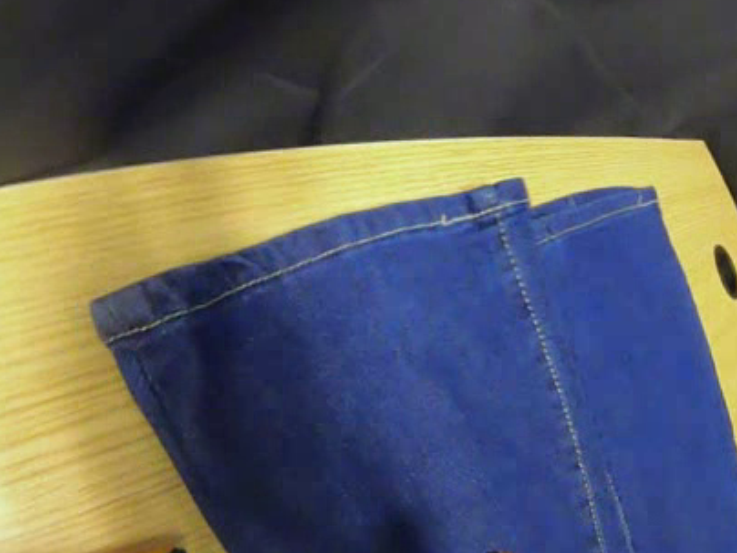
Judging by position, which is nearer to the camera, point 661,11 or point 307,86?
point 661,11

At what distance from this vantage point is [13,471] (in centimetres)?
12.9

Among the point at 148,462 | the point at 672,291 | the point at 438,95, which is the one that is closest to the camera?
the point at 148,462

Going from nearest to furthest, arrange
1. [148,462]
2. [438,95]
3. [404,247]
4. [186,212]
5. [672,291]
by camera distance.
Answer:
[148,462], [186,212], [404,247], [672,291], [438,95]

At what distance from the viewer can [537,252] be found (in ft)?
0.951

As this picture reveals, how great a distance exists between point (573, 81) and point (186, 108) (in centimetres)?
53.0

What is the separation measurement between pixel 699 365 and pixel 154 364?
1.165ft

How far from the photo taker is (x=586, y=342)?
289 mm

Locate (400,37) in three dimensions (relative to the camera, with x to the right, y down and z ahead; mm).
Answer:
(44, -350, 694)

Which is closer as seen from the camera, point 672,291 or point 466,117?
point 672,291

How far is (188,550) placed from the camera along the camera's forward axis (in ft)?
0.485

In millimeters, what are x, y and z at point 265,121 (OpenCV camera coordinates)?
(-147, -259, 817)

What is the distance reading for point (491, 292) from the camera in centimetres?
25.9

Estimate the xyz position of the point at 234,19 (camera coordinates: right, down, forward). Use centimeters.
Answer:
(-15.9, -36.4, 64.5)

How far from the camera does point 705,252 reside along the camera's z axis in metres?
0.477

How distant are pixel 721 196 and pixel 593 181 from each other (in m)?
0.314

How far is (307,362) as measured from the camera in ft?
0.635

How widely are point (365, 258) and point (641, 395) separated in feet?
0.641

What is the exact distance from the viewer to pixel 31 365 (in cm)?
14.3

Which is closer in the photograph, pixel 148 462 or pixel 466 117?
pixel 148 462

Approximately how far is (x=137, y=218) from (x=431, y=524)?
16.1 centimetres

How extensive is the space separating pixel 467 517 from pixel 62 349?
0.530ft

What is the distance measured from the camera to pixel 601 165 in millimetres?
399
